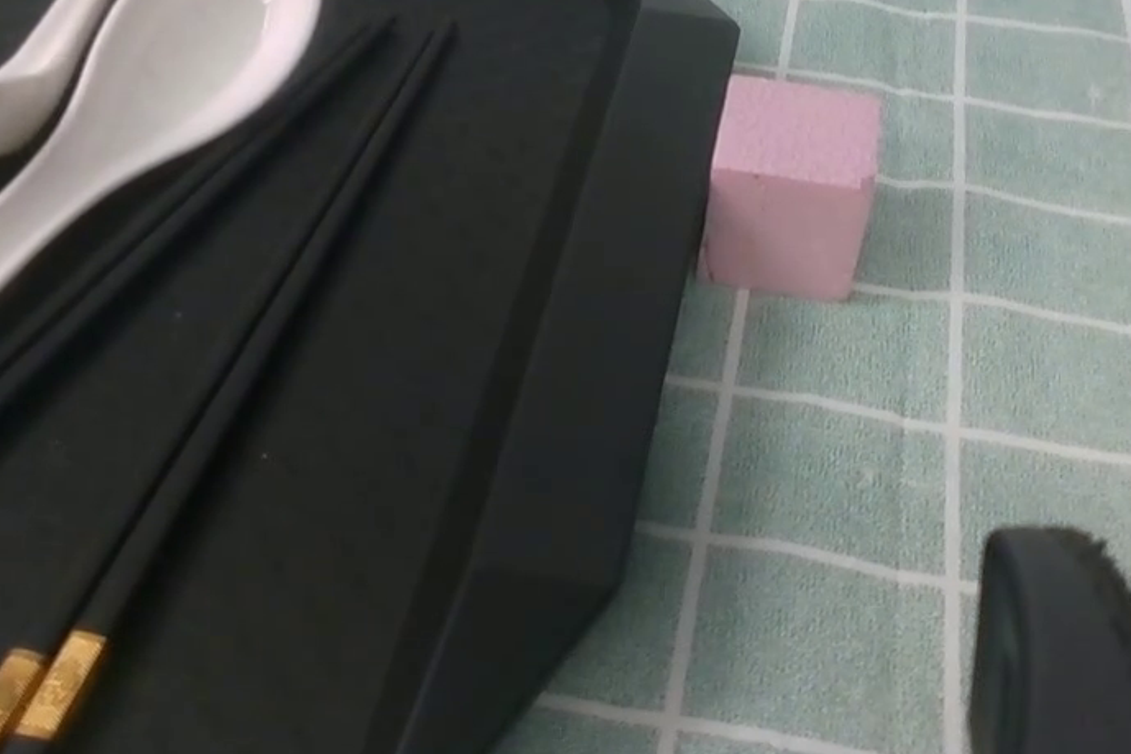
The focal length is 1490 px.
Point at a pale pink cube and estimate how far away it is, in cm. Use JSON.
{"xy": [792, 181], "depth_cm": 32.4}
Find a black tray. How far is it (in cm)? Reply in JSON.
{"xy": [545, 321], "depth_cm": 29.4}
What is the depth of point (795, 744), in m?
0.26
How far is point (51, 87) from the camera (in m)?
0.35
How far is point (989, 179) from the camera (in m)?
0.38
